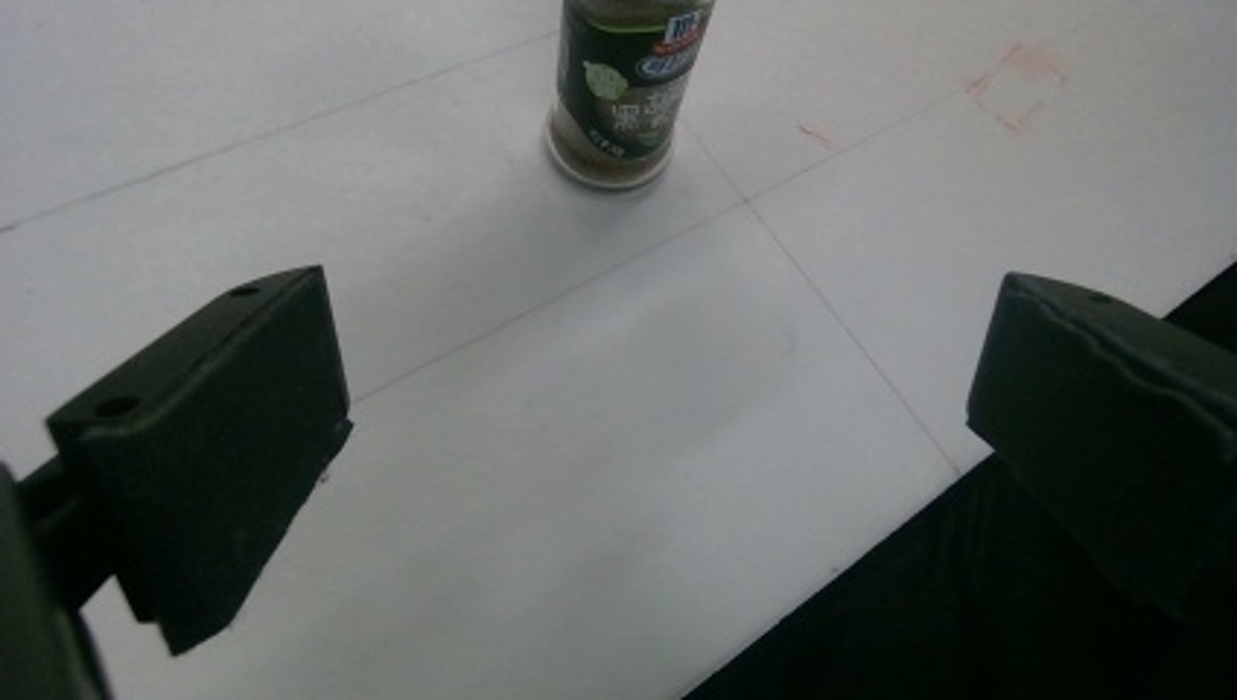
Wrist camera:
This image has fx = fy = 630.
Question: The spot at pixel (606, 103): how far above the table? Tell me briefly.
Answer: Its height is 1.3 inches.

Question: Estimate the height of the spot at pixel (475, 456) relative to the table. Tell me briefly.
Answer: It's 0.0 inches up.

